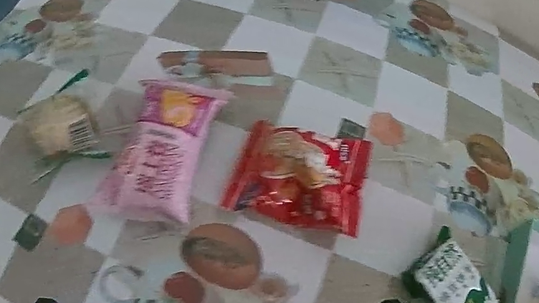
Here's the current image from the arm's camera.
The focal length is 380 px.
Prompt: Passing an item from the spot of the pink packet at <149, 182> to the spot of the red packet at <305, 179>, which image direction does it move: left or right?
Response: right

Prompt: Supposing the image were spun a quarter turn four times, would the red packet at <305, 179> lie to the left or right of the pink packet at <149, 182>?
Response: right

